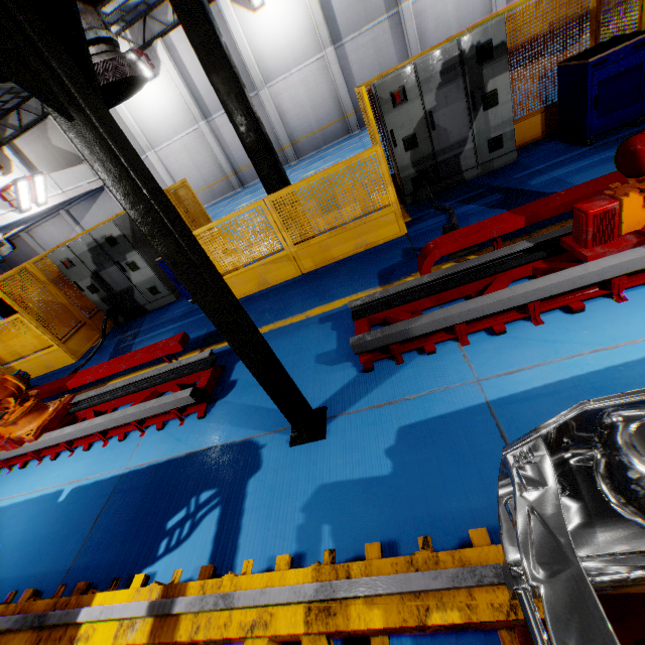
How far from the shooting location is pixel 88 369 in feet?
16.9

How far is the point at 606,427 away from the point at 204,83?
74.3ft

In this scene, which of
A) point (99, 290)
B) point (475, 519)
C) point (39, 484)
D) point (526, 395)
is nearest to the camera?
point (475, 519)

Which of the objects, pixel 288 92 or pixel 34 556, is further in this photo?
pixel 288 92

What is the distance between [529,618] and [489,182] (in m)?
6.29

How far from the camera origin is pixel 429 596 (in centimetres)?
165

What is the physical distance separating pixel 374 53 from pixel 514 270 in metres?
18.9

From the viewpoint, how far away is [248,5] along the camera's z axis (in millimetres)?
15852

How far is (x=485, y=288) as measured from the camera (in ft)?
11.5

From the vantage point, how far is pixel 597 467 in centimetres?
127

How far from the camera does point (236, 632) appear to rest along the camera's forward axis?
188 centimetres

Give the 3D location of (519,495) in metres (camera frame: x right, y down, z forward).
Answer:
(0.74, 0.64, 1.20)

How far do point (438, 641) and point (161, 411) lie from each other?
3481 mm

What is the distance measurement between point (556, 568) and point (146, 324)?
328 inches

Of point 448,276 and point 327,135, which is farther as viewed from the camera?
point 327,135

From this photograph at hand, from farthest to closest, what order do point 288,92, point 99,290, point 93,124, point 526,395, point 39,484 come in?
point 288,92 > point 99,290 > point 39,484 > point 526,395 > point 93,124

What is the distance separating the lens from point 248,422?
11.6 feet

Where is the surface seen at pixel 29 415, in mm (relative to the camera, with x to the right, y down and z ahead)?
(-4177, 1330, 4602)

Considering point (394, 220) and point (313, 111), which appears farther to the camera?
point (313, 111)

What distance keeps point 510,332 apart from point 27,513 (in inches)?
231

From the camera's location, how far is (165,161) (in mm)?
20109

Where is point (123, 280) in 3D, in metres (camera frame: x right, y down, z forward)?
(-4.84, -1.02, 7.85)

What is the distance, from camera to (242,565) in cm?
238
